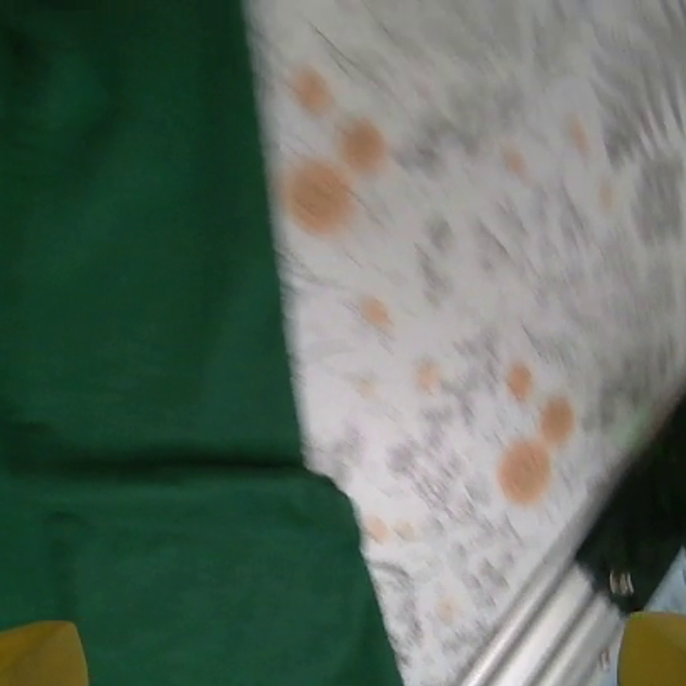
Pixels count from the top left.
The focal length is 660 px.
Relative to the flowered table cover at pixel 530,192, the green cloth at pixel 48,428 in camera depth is closer.
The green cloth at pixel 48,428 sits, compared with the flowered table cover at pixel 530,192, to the left in the photo.
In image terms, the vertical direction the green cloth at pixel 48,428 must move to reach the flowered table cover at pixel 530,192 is up.
